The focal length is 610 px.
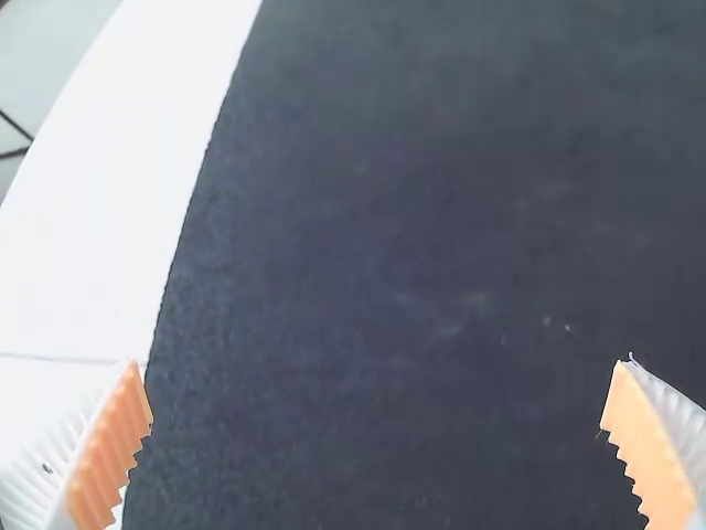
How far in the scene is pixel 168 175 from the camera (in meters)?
0.541

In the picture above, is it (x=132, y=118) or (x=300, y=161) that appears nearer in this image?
(x=300, y=161)

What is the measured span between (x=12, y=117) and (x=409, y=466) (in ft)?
7.162

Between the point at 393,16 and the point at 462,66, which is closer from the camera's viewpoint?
the point at 462,66

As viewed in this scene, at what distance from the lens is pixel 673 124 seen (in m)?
0.544

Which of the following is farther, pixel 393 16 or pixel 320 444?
pixel 393 16

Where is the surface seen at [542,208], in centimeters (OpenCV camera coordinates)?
(13.2, -5.5, 48.1)

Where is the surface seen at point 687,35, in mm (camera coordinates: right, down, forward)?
(411, -321, 653)

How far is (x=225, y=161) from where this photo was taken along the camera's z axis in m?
0.535

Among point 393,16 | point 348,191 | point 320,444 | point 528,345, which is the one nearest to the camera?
point 320,444

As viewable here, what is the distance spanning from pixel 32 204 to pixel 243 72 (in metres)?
0.275

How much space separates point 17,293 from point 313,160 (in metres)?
0.313

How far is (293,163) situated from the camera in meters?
0.526

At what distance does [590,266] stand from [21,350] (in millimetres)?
483

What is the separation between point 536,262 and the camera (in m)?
0.450

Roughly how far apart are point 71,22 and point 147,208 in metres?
2.386

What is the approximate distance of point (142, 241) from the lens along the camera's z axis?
1.628 feet

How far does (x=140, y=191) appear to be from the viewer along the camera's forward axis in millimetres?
533

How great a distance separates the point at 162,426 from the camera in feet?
1.266

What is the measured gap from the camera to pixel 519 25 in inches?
25.63

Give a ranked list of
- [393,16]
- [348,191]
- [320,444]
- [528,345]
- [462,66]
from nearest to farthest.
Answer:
[320,444]
[528,345]
[348,191]
[462,66]
[393,16]

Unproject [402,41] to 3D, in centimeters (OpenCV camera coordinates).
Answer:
(2.4, -26.1, 63.5)

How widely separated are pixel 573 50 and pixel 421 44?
174 millimetres
